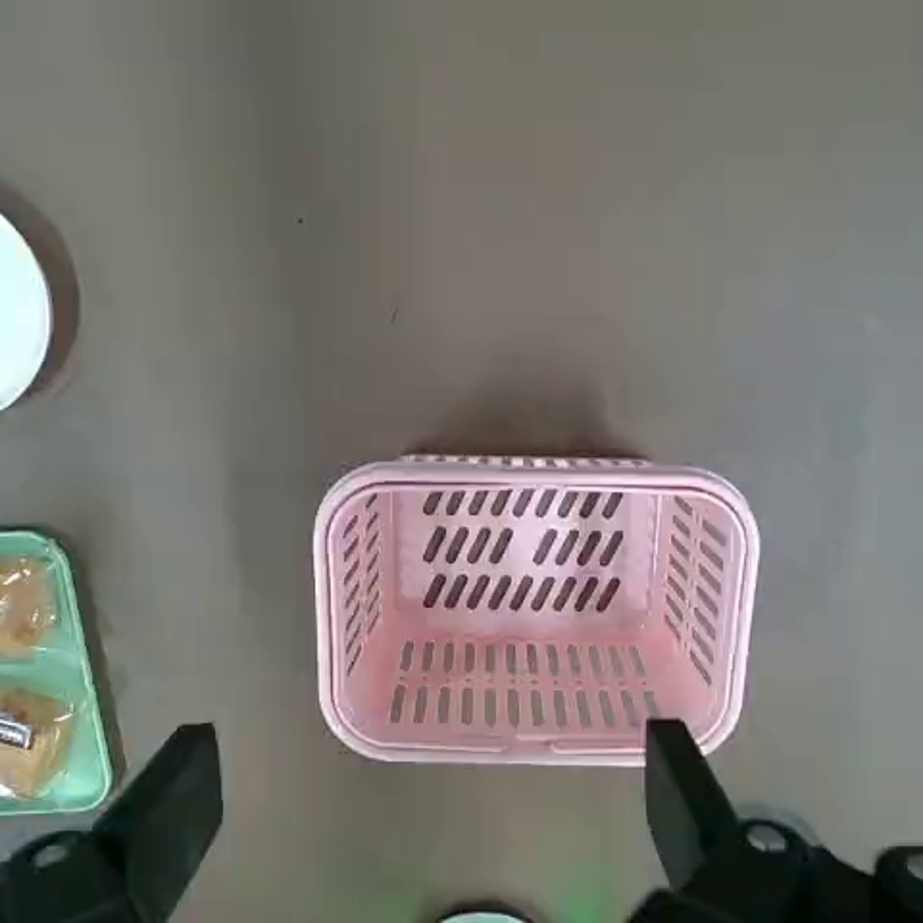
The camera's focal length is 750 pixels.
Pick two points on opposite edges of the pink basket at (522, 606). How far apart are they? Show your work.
Actual size ≈ 27.5 cm
Opposite edges: (318, 607), (751, 614)
Apparent size = √((751 - 318)² + (614 - 607)²) = 433 px
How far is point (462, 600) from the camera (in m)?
0.630
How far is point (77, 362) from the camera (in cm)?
59.0
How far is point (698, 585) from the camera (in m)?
0.529
